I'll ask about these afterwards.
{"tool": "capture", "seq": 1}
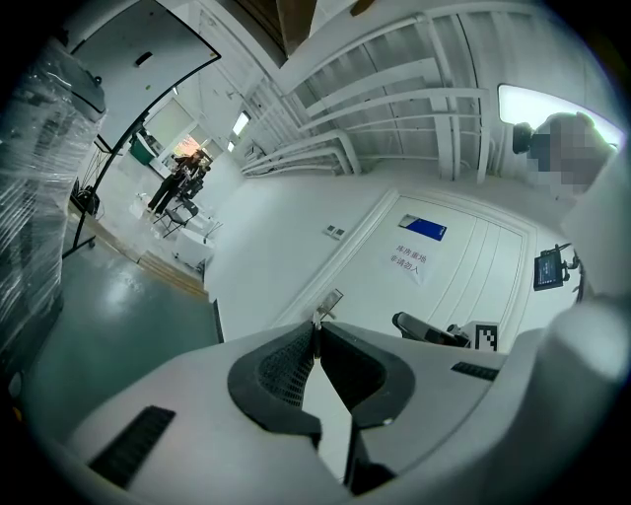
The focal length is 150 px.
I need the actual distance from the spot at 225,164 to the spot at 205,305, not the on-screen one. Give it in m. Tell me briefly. roughly 4.85 meters
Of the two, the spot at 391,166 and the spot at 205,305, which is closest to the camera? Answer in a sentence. It looks like the spot at 391,166 is nearer.
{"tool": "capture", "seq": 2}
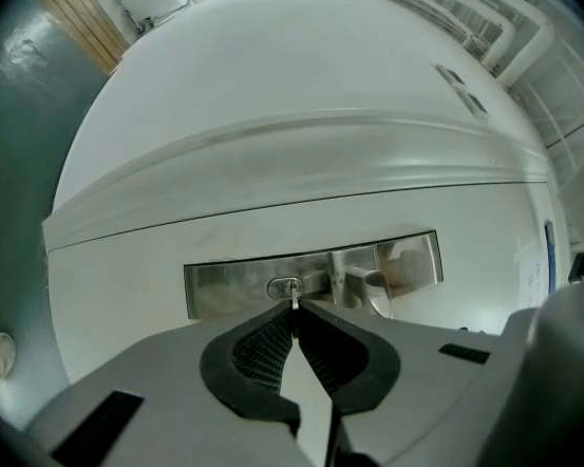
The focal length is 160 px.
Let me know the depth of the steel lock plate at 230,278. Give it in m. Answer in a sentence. It's about 0.17 meters away.
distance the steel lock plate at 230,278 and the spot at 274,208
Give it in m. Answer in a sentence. I get 0.09 meters.
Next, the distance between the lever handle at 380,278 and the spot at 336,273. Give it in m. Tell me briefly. Around 0.06 meters, point to point.
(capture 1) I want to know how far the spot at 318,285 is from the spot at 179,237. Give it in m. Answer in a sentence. They're about 2.60 meters apart.
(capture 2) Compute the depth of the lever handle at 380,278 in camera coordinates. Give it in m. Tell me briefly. Depth: 0.11 meters.
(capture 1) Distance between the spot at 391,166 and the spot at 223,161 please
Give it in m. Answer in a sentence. It comes to 5.32 meters.
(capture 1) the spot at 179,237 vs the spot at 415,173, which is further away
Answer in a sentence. That's the spot at 179,237.
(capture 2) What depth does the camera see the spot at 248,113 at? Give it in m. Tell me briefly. 0.18 meters or so.
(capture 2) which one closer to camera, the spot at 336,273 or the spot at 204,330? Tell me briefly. Going with the spot at 204,330.
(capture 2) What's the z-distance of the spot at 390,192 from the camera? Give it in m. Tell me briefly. Close to 0.18 meters.
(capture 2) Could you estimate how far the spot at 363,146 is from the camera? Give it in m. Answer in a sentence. The spot at 363,146 sits about 0.17 meters away.
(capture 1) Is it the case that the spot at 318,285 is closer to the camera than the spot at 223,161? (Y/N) Y
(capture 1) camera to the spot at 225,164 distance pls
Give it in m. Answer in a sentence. Its depth is about 4.26 meters.
